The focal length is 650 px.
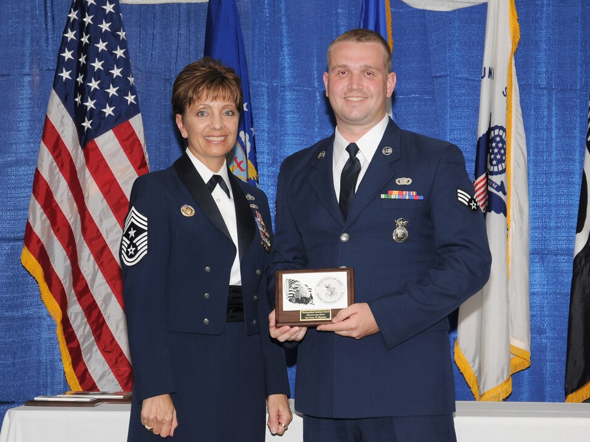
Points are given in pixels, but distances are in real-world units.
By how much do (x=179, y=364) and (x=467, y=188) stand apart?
3.74 ft

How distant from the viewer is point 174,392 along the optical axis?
221 centimetres

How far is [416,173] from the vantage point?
6.88ft

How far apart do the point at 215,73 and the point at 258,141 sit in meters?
1.81

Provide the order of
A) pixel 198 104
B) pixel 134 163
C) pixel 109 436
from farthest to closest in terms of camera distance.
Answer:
pixel 134 163, pixel 109 436, pixel 198 104

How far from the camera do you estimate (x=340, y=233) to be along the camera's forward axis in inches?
81.9

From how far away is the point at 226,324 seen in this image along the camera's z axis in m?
2.33

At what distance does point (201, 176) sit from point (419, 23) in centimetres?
241

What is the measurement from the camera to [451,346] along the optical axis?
421cm

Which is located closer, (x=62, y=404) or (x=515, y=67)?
(x=62, y=404)

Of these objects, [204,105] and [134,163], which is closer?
[204,105]

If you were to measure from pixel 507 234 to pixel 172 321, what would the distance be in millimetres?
2383

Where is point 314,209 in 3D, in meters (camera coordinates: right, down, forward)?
(0.07, -0.04, 2.19)

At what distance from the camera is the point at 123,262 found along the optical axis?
2308mm

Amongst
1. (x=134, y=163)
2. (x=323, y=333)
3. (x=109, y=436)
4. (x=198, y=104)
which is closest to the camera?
(x=323, y=333)

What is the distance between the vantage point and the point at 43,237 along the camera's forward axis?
3.96 metres

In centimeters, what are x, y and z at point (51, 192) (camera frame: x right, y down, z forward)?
(-148, -17, 399)

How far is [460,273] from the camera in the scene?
1945 millimetres

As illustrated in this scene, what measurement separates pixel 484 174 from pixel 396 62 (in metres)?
0.98

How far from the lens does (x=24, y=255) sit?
155 inches

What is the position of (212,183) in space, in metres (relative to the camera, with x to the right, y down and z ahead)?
(-0.31, -0.14, 2.49)

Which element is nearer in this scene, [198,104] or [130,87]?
[198,104]

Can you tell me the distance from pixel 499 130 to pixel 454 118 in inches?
17.4
